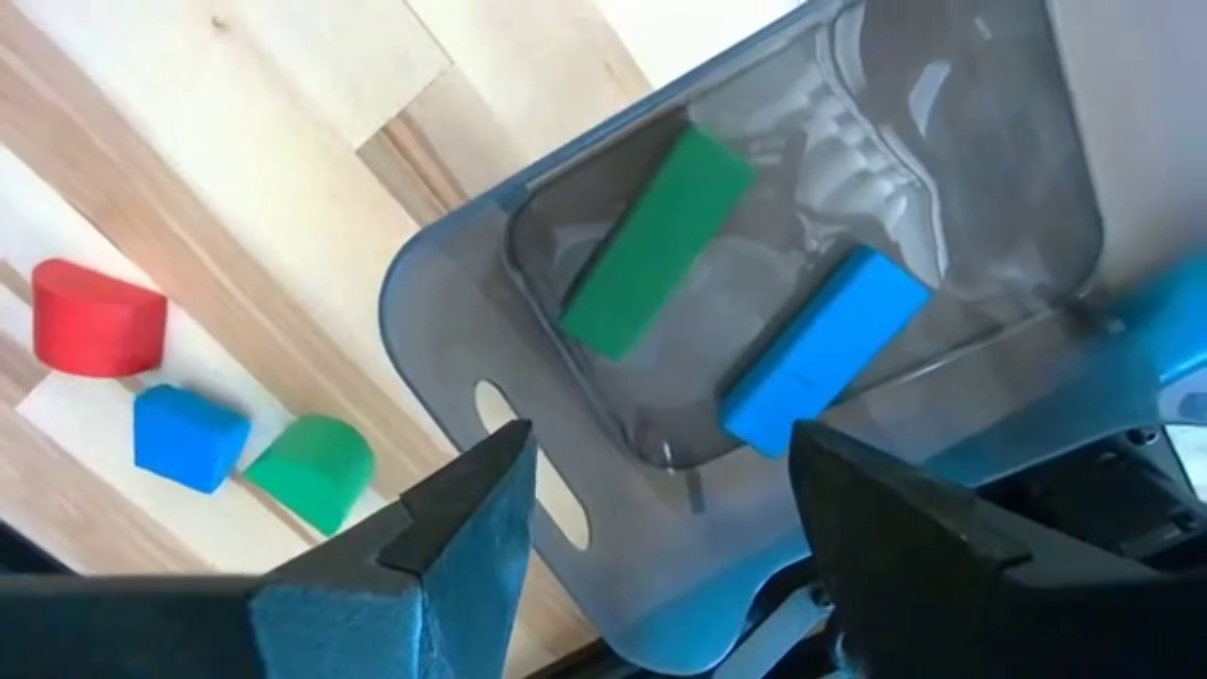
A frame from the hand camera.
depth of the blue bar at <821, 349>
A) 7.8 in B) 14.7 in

A) 7.8 in

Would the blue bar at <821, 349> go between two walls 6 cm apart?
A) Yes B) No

A) Yes

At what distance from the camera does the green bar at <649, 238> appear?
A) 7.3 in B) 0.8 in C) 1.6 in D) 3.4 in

A) 7.3 in

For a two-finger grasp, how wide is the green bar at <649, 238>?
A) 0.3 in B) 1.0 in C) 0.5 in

B) 1.0 in

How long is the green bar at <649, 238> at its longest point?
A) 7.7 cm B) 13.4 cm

A) 7.7 cm

